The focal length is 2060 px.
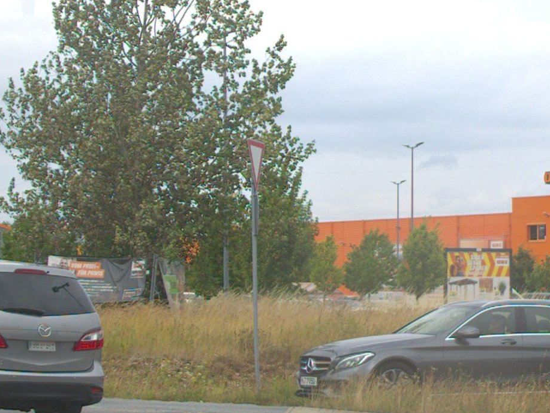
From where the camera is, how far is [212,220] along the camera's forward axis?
46928 mm

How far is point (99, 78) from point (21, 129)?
2.57 metres

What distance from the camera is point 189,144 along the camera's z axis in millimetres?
44541

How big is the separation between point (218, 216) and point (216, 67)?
11.0ft

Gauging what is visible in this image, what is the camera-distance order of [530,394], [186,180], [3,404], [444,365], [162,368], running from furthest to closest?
[186,180] → [162,368] → [444,365] → [530,394] → [3,404]

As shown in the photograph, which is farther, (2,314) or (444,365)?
(444,365)

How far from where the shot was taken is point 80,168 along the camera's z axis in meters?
44.4

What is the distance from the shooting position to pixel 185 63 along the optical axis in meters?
46.8

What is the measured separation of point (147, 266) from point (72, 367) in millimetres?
26356

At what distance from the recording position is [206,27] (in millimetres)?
46210

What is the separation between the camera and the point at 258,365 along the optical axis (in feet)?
106

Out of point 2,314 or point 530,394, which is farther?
point 530,394

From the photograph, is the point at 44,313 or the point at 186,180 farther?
the point at 186,180

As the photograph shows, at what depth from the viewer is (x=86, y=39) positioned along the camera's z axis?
4603cm

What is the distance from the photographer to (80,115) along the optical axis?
143 ft

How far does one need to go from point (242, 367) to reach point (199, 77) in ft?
48.5

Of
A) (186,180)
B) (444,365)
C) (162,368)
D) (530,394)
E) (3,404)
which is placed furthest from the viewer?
(186,180)

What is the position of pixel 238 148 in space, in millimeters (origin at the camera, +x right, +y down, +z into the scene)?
(-823, -1294, 46494)

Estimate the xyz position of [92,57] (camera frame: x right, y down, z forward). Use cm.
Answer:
(-423, -342, 4790)

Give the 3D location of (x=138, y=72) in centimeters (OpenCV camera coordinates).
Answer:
(-293, -286, 4439)

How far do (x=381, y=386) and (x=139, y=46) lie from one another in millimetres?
24681

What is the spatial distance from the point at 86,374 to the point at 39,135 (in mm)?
26853

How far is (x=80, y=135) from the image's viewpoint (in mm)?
44721
